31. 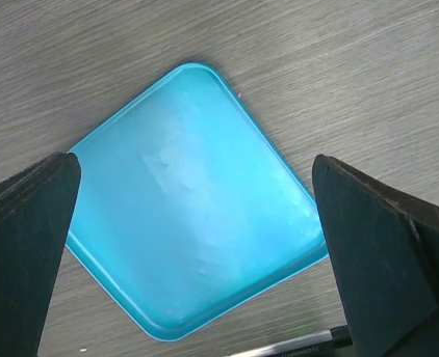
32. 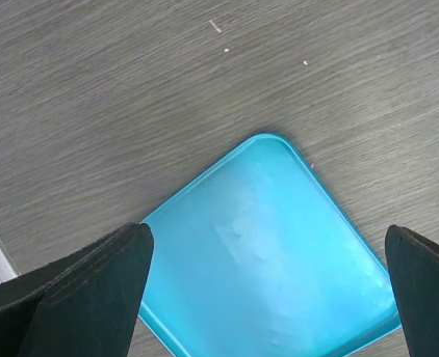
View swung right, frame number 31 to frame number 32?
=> no
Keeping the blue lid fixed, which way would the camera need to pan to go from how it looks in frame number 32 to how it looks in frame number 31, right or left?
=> right
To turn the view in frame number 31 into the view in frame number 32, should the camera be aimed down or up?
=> up
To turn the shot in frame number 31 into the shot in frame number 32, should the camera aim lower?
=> no
